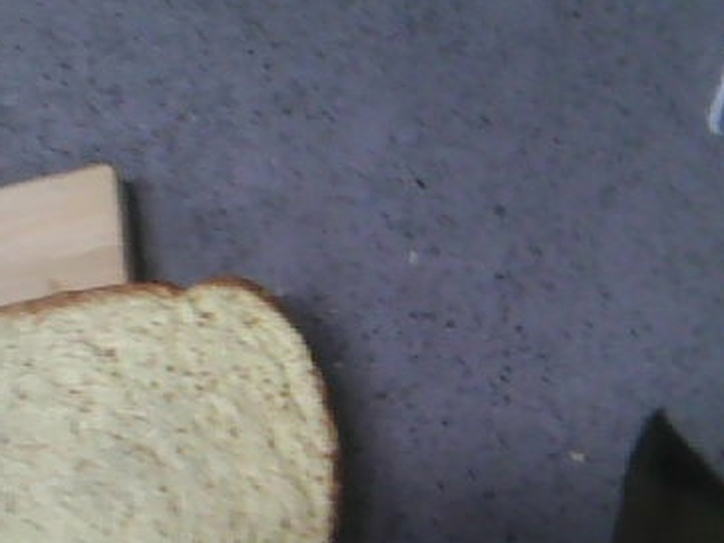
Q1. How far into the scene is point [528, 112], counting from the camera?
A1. 340 millimetres

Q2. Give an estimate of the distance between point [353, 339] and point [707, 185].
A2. 123 millimetres

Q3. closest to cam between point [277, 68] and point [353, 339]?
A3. Point [353, 339]

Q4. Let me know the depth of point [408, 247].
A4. 315 millimetres

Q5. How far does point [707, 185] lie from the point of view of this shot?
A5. 324 millimetres

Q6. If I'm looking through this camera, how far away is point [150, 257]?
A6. 317 millimetres

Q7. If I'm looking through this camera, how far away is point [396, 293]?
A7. 307 millimetres

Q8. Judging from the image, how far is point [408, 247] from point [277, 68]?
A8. 89 millimetres

